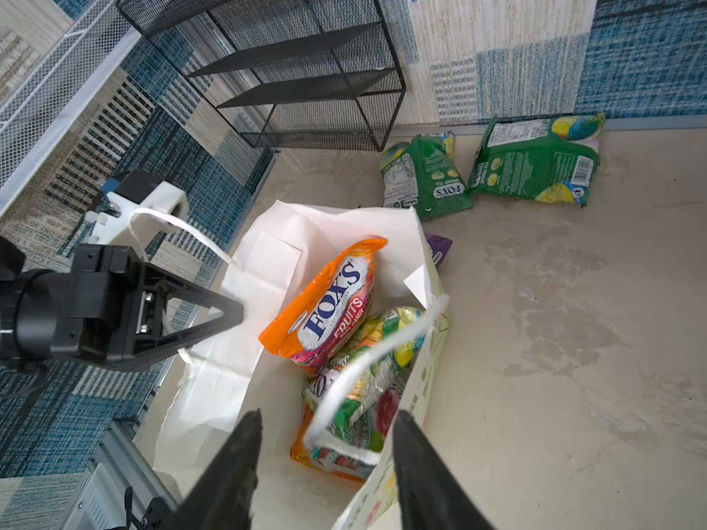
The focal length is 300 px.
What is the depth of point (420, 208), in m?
0.47
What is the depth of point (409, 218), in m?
0.22
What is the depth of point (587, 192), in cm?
36.6
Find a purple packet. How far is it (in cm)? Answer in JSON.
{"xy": [438, 243], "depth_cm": 40.7}
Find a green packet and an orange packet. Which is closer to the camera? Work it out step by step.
Green packet: pixel (535, 158), depth ≈ 40.1 cm
Orange packet: pixel (314, 326), depth ≈ 26.0 cm
Comparison: 26.0 < 40.1
Answer: orange packet
